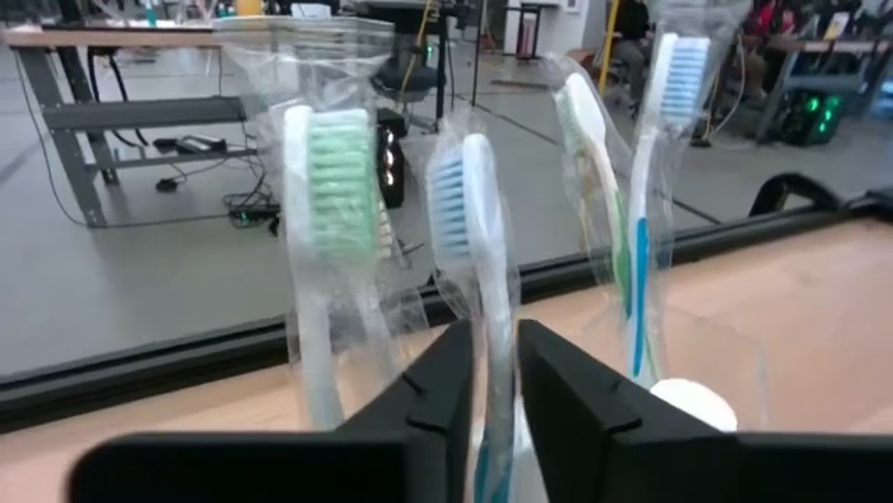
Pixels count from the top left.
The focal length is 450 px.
Prompt: Find: distance between gripper tips and the toothbrush at pixel (463, 189). Answer in centimetres. Leave out the unit.
Response: 3.6

